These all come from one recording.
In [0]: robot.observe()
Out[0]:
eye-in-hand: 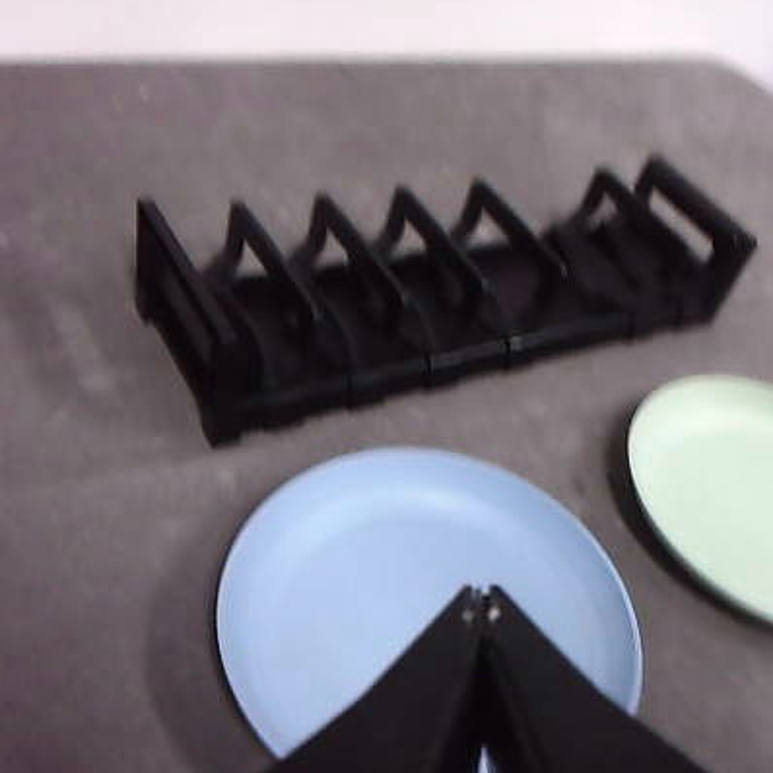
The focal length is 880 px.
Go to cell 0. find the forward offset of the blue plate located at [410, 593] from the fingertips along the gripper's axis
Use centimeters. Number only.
28.2
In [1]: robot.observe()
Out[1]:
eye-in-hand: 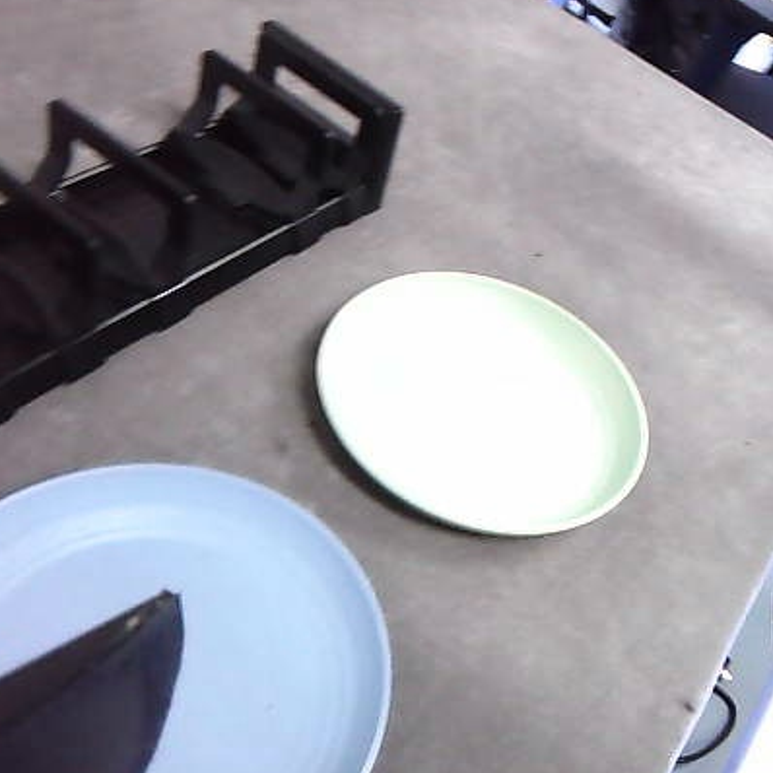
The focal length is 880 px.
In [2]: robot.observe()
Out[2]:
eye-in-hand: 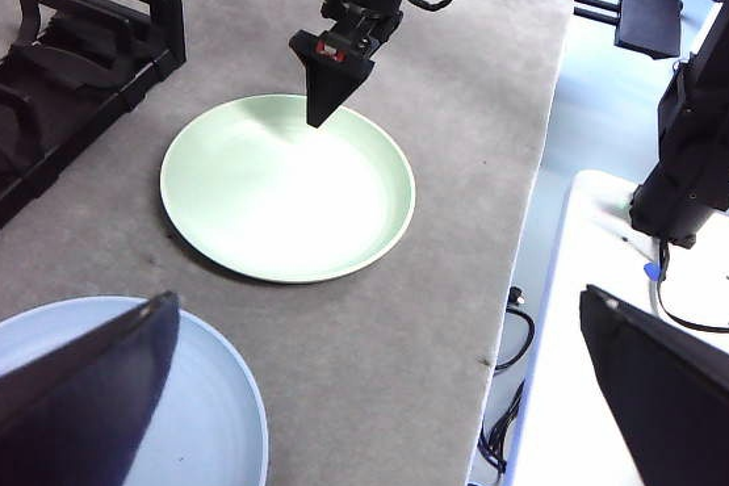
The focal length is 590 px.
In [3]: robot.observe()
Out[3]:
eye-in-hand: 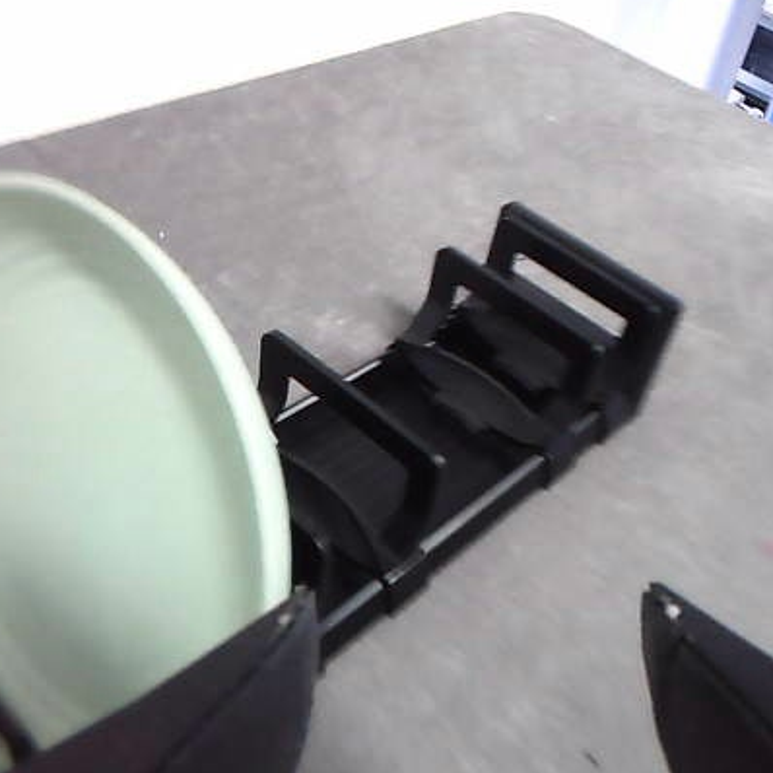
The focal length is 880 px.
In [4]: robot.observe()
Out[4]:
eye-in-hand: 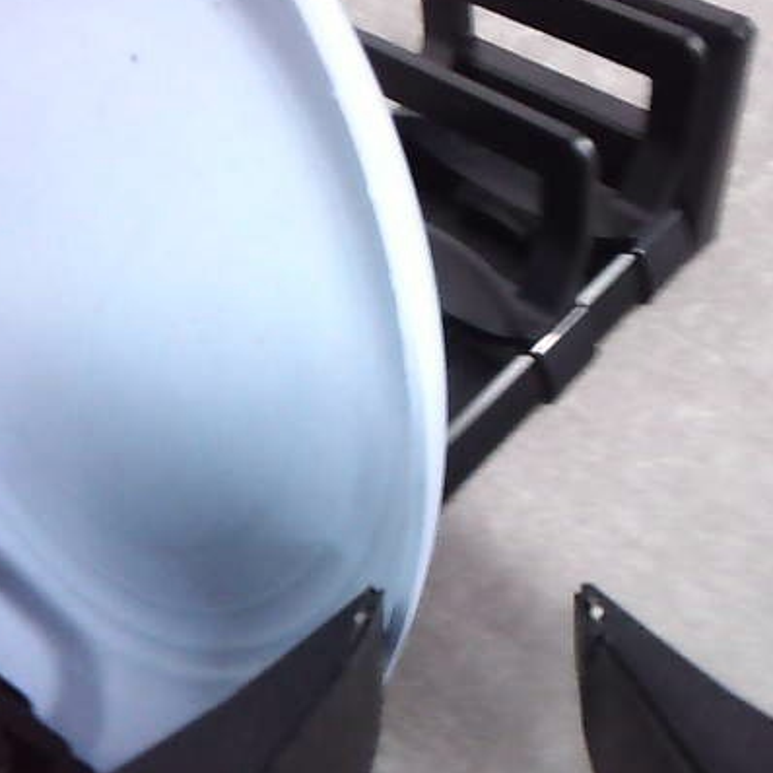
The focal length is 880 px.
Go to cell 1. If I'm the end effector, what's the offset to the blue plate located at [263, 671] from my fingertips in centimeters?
left by 9.8; down by 16.4; forward by 22.8
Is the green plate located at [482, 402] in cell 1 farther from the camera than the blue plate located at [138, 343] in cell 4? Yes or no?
yes
